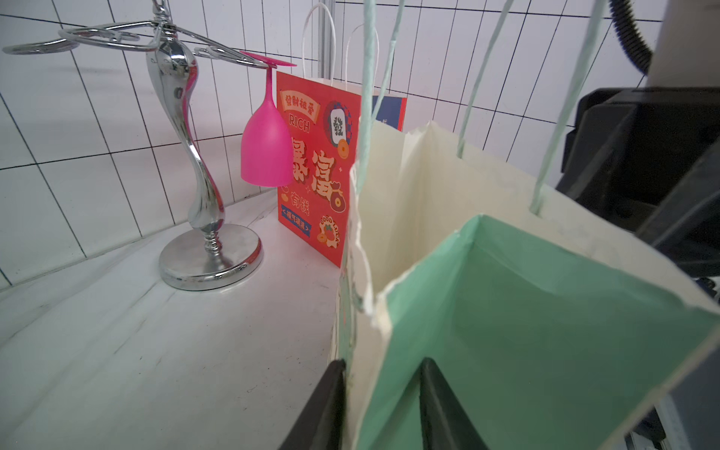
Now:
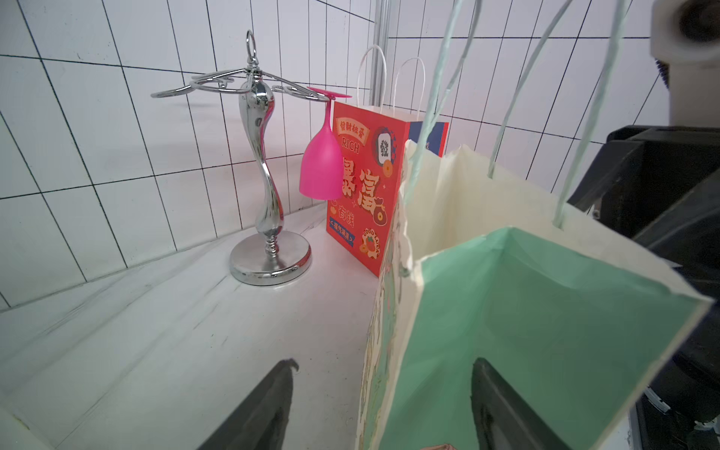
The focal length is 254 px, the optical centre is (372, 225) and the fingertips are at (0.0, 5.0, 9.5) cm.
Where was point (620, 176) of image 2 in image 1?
[612, 146]
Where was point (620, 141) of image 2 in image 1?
[605, 106]
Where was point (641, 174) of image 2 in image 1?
[628, 144]
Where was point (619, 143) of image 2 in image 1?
[608, 107]
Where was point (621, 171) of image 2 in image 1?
[615, 141]
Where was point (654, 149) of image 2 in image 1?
[644, 113]
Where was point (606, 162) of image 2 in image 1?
[599, 130]
